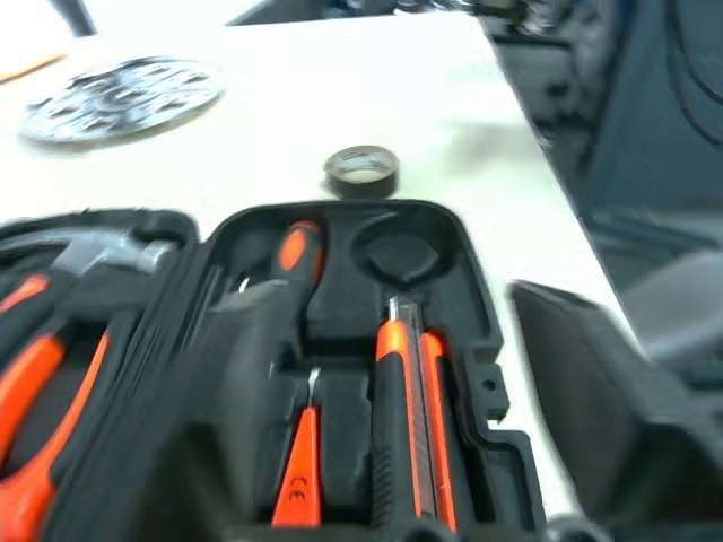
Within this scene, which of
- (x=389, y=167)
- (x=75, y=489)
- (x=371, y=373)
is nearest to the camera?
(x=75, y=489)

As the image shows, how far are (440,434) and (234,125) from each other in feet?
1.100

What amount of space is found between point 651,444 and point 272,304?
7.1cm

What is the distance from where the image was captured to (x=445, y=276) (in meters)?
0.216

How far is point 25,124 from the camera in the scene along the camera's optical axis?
0.424 metres

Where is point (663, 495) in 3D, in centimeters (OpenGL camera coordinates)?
(4.4, -3.3, -6.4)

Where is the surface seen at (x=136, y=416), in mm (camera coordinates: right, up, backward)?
(-80, -51, -157)

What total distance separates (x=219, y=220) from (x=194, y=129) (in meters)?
0.151

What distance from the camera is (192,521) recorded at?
66 mm

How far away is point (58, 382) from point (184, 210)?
5.81 inches

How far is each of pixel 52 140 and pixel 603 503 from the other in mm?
482

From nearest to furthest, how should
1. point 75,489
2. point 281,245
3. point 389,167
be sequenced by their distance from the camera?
point 75,489 → point 281,245 → point 389,167

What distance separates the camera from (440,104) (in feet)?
1.296

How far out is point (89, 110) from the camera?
0.427m

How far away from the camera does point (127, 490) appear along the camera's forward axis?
0.201 feet

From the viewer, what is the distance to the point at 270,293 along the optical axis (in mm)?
100

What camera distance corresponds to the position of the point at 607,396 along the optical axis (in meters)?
0.070

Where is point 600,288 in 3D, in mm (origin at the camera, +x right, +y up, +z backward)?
(122, -8, -227)

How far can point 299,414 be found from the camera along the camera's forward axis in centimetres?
16.4

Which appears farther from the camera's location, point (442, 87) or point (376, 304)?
point (442, 87)

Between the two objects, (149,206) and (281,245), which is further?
(149,206)

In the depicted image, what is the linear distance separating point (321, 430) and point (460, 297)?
0.086m

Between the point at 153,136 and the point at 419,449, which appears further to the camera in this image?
the point at 153,136
